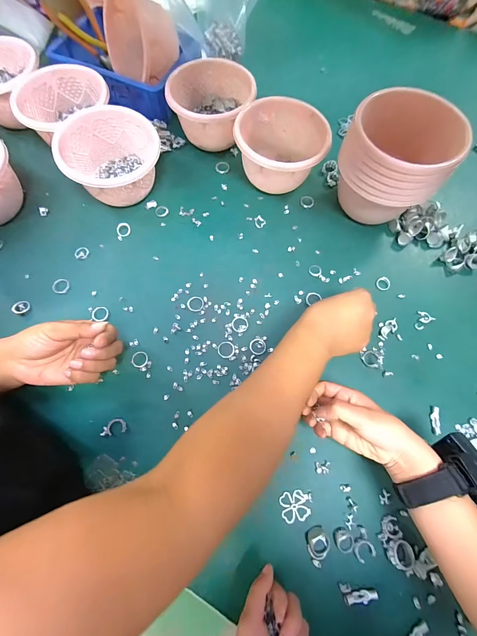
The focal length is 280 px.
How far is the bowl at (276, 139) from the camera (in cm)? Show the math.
Opposite edges: (233, 138), (332, 138)
Actual size ≈ 16.6 cm
Size in pixels = 332 − 233 = 99 px
Distance from the camera = focal length × actual size / size in pixels = 280 × 16.6 / 99 = 46.9 cm
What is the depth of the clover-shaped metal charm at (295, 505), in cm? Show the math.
Opposite edges: (294, 489), (294, 523)
Actual size ≈ 4.0 cm
Size in pixels = 523 − 489 = 34 px
Distance from the camera = focal length × actual size / size in pixels = 280 × 4.0 / 34 = 32.9 cm
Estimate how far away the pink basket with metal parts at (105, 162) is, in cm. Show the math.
Opposite edges: (51, 151), (160, 151)
Actual size ≈ 17.9 cm
Size in pixels = 160 − 51 = 109 px
Distance from the camera = focal length × actual size / size in pixels = 280 × 17.9 / 109 = 46.0 cm
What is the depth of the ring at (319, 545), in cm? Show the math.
Opposite edges: (315, 526), (321, 560)
Actual size ≈ 4.0 cm
Size in pixels = √((321 − 315)² + (560 − 526)²) = 35 px
Distance from the camera = focal length × actual size / size in pixels = 280 × 4.0 / 35 = 32.0 cm
